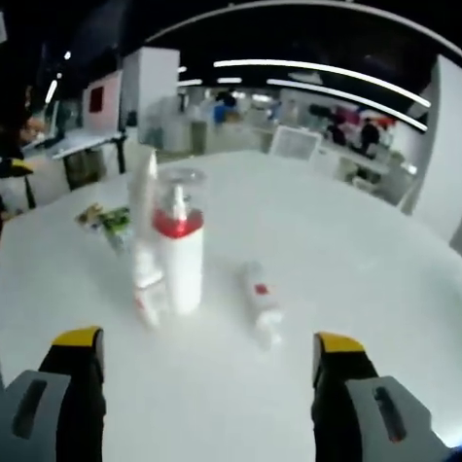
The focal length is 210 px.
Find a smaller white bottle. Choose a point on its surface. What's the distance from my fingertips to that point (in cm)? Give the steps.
Where the fingertips would meet: pixel (226, 322), depth ≈ 12.8 cm
Smaller white bottle: pixel (266, 311), depth ≈ 22.2 cm
Ahead = object depth - fingertip depth = 22.2 - 12.8 = 9.4 cm
Right of the fingertips ≈ 5.5 cm
Down from the fingertips ≈ 2.9 cm
Distance = √(ahead² + right² + down²) = √(9.4² + 5.5² + 2.9²) = 11.3 cm
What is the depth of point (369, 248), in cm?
37.4
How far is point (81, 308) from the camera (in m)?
0.23
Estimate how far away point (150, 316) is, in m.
0.20
